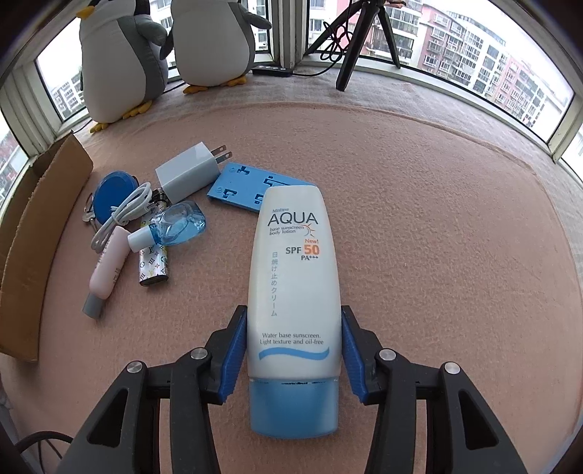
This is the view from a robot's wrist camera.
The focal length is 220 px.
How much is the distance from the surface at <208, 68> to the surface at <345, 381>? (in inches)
15.5 in

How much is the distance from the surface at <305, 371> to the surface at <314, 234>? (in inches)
2.7 in

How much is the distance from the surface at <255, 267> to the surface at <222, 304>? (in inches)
1.4 in

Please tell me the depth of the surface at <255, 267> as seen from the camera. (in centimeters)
11.4 cm

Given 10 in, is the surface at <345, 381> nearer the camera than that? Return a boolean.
True

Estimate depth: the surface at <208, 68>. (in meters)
0.228 m

